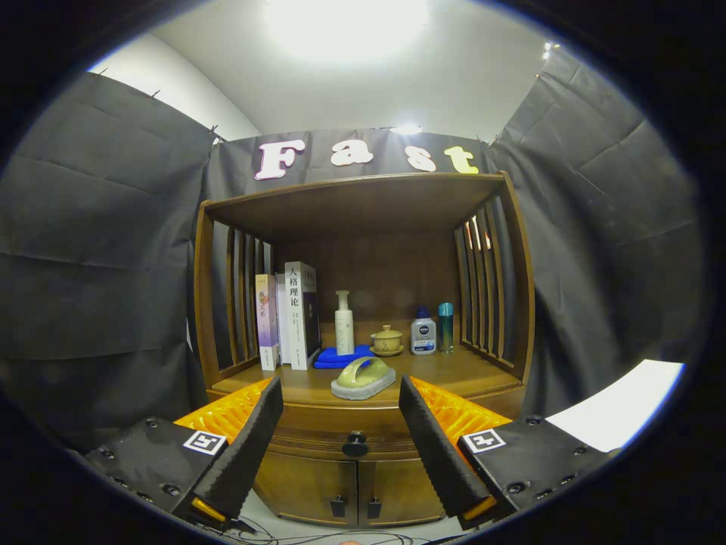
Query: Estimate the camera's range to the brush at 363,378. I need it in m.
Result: approximately 0.357 m
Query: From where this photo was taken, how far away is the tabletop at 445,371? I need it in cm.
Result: approximately 43.4 cm
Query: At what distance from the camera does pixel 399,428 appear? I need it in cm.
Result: approximately 29.8 cm
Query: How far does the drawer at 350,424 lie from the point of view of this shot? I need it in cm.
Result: approximately 30.5 cm
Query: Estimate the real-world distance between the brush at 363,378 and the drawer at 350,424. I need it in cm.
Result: approximately 8.9 cm
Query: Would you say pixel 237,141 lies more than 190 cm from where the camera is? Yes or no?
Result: no
